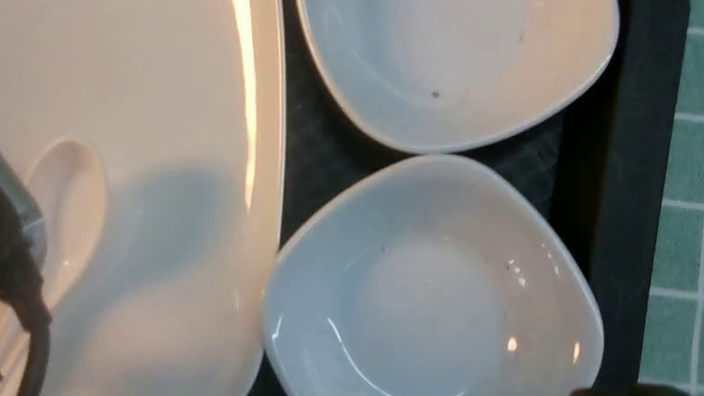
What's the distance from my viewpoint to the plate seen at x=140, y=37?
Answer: 36.5 centimetres.
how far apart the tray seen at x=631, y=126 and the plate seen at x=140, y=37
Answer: 21.6 centimetres.
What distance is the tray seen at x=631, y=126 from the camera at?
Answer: 33.9 centimetres.
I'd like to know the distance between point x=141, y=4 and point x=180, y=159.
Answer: 7.2 centimetres.
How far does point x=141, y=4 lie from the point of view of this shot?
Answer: 36.7 centimetres.
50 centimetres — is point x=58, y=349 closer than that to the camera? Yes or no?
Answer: Yes.
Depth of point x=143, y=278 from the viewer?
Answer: 35.2 centimetres.
